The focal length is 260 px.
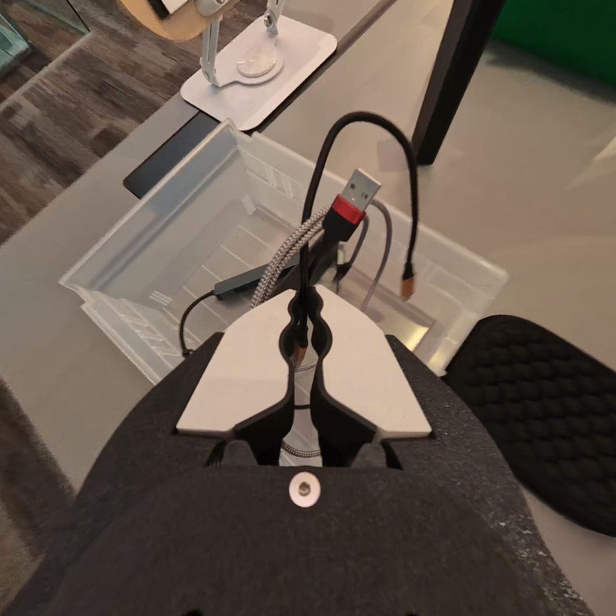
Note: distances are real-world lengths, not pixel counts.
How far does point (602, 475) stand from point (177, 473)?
0.321 meters

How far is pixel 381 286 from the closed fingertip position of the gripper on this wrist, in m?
0.170

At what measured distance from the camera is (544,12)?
1.043 ft

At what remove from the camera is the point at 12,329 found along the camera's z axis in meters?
0.329

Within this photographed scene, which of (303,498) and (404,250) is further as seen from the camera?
(404,250)

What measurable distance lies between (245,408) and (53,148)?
2.263 m

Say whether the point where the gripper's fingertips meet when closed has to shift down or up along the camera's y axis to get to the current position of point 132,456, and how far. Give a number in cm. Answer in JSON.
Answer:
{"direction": "down", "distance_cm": 4.1}

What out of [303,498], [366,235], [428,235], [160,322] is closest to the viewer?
[303,498]

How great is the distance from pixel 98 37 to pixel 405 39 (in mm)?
2521

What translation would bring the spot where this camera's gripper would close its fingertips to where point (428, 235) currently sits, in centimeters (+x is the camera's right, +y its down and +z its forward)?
(9.2, -4.6, 5.1)

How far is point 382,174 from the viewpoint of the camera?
0.332m

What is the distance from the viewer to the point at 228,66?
16.28 inches

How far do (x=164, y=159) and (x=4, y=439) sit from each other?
4.757 feet

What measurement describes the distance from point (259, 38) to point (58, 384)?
58.4cm

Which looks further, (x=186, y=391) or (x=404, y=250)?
(x=404, y=250)

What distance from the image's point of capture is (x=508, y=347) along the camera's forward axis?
0.242m

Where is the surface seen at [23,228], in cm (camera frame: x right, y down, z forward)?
(-41.4, -11.5, 37.7)

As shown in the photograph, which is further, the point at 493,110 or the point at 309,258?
the point at 493,110

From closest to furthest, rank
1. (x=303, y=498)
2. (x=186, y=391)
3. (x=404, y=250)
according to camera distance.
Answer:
(x=303, y=498)
(x=186, y=391)
(x=404, y=250)

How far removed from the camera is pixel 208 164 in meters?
0.257

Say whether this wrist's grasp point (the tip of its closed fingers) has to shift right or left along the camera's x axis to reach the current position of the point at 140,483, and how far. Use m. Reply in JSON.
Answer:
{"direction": "left", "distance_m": 0.033}

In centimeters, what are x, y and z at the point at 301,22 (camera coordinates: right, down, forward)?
(-1.2, -47.8, 43.2)

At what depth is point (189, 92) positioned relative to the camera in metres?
0.412

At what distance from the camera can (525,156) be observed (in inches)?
12.42

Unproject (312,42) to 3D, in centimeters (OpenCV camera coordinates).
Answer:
(0.8, -42.3, 41.2)

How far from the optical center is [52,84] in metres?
1.679

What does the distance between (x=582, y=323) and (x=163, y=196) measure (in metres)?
0.426
